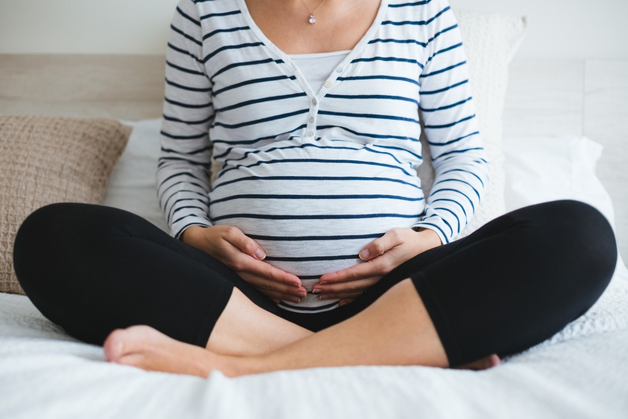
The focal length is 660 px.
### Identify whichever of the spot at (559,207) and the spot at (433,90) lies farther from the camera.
The spot at (433,90) is more distant.

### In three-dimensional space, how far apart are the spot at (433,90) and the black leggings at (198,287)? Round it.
64 centimeters

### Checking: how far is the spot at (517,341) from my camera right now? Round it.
Roughly 91 centimeters from the viewpoint.

